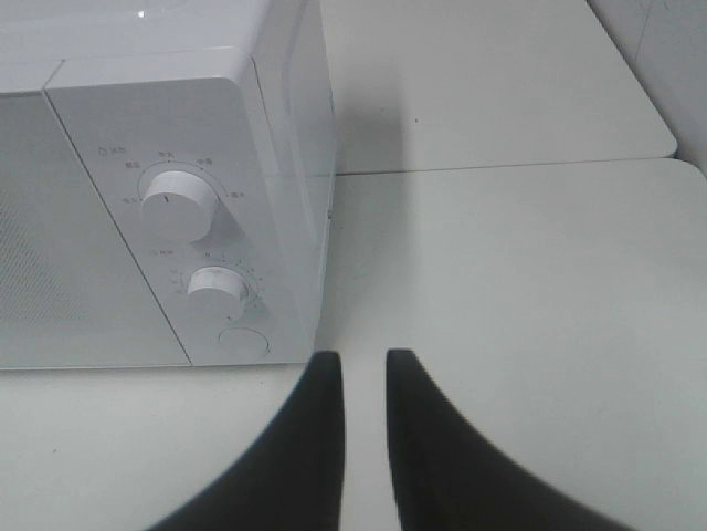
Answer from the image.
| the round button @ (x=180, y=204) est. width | 36 millimeters |
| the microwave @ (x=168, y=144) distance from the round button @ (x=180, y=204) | 31 millimeters |
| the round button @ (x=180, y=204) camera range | 291 millimeters |
